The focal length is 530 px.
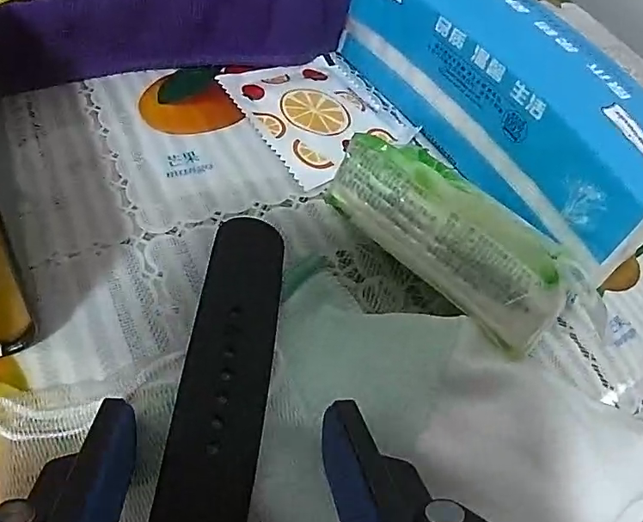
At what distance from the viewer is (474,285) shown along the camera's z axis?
0.134 meters

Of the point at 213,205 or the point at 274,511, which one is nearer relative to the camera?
the point at 274,511

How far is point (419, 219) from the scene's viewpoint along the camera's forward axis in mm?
139

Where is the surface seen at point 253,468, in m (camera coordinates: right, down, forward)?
(-0.014, 0.046, 0.112)

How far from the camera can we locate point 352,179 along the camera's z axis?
15.0 centimetres

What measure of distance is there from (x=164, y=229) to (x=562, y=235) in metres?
0.136

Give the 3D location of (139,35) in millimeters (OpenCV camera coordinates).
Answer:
(-70, -92, 189)

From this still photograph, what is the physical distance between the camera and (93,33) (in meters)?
0.179

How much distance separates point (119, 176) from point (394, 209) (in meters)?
0.092

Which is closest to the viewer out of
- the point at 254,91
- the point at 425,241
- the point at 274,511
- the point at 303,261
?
the point at 274,511

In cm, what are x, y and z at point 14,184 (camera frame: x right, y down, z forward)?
(-10.2, -2.7, 15.4)

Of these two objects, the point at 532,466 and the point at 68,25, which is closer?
the point at 532,466

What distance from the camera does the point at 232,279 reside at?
0.141m

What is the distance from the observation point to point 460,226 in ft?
0.442

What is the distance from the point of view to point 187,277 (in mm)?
151

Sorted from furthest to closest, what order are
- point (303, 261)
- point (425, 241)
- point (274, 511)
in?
1. point (303, 261)
2. point (425, 241)
3. point (274, 511)

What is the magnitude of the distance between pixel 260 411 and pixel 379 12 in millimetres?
173

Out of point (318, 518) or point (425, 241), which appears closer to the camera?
point (318, 518)

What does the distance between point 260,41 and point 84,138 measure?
8.8 cm

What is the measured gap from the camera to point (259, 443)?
11.5cm

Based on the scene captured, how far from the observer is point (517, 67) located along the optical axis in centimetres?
17.0

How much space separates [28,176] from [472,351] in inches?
5.86

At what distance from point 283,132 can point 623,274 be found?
0.155m
